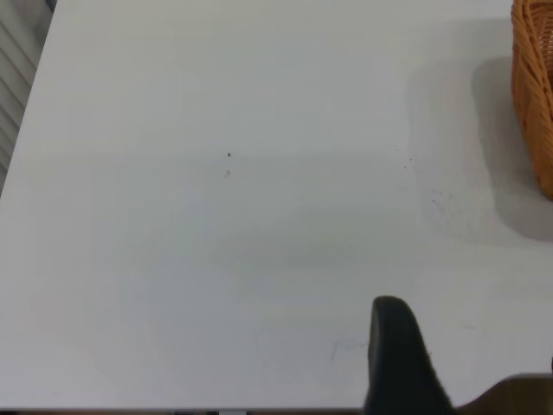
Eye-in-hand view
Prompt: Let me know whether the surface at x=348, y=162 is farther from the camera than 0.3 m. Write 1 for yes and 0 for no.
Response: 1

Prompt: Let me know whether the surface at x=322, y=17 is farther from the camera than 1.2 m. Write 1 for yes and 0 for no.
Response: 0

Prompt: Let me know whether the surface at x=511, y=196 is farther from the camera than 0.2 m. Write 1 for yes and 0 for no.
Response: 1

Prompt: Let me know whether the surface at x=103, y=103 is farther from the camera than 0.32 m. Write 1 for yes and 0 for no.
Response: 1

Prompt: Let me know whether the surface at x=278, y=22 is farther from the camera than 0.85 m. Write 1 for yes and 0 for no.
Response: 0

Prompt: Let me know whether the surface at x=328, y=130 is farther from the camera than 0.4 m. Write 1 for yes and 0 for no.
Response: 1

